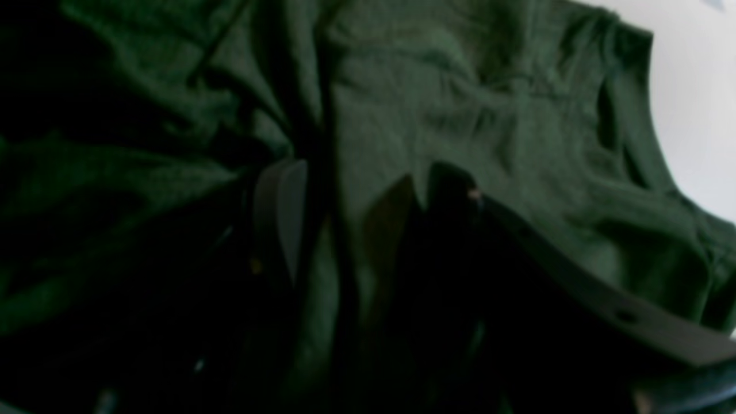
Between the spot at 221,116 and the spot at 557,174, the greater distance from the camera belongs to the spot at 557,174.
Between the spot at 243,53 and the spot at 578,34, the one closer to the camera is the spot at 243,53.
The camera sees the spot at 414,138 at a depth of 13.0 cm.
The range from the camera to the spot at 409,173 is 12.3 cm.
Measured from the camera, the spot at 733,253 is 13.6 cm away.
